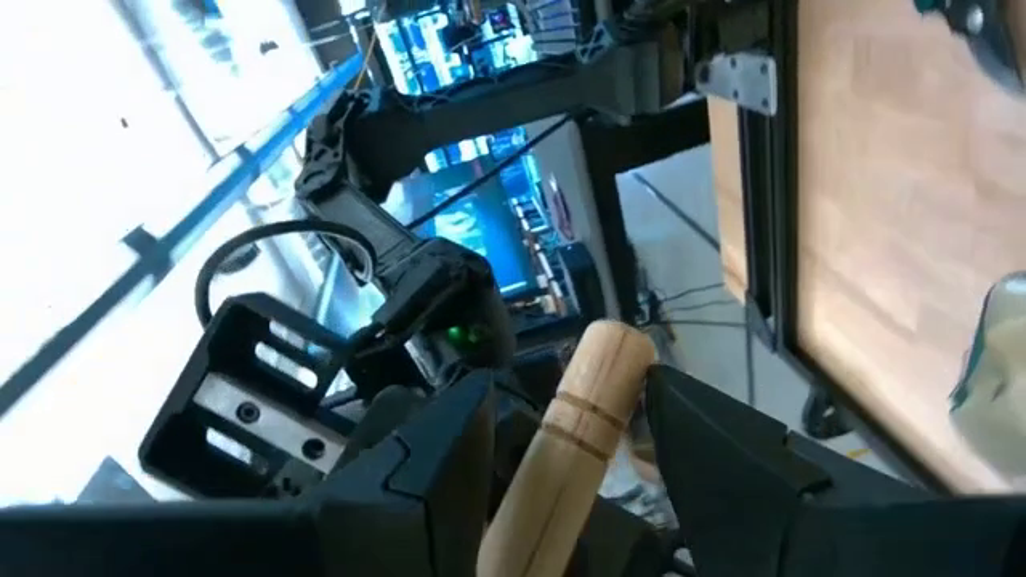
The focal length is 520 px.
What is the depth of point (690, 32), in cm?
45.1
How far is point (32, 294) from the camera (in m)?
2.203
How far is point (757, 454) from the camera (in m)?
0.067
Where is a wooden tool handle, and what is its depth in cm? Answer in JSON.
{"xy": [539, 520], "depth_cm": 9.9}
